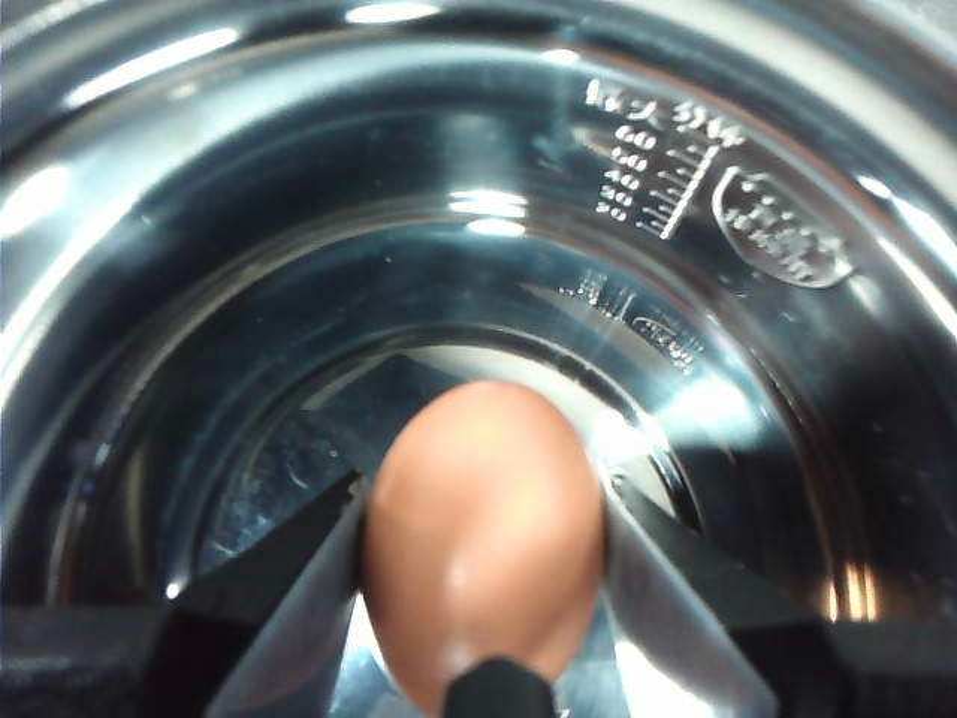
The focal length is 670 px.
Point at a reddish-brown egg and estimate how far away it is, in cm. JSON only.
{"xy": [482, 530], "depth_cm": 10.0}
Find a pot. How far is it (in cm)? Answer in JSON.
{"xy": [449, 148], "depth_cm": 12.9}
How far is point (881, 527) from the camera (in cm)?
12.9
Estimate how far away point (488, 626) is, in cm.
9.6
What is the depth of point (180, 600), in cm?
8.1
